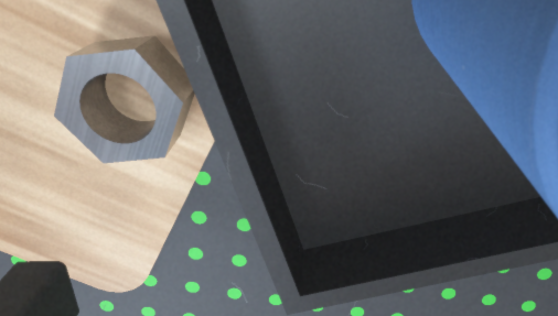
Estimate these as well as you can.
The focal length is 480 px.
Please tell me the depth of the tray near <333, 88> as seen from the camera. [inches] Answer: Its depth is about 4.5 inches.
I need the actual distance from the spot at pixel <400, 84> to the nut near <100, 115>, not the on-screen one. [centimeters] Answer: Around 7.2 centimeters.
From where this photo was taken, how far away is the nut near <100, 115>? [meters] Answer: It's 0.120 meters away.
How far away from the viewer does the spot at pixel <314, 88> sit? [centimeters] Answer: Somewhere near 11.6 centimeters.
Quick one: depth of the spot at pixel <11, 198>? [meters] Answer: 0.142 meters or so.
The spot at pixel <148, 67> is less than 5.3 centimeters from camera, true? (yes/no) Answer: No.
